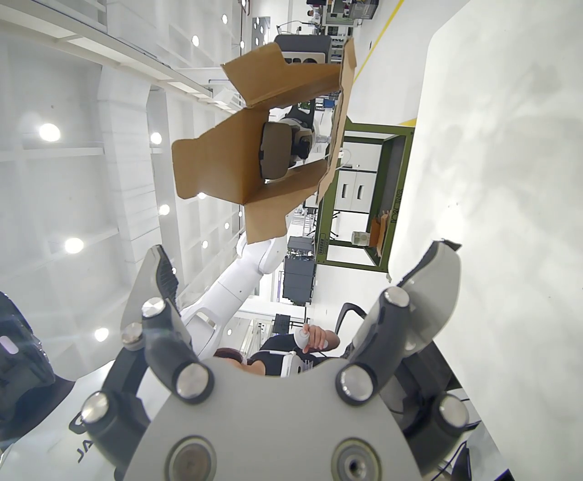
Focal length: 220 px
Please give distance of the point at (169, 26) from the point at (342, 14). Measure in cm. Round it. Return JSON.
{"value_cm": 322}
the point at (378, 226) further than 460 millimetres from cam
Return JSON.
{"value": true}
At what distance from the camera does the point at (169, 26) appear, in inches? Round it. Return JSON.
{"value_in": 148}
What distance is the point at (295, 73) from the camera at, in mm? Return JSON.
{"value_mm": 137}
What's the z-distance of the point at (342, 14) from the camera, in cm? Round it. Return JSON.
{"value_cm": 271}
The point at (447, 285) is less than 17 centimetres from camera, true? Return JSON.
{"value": true}
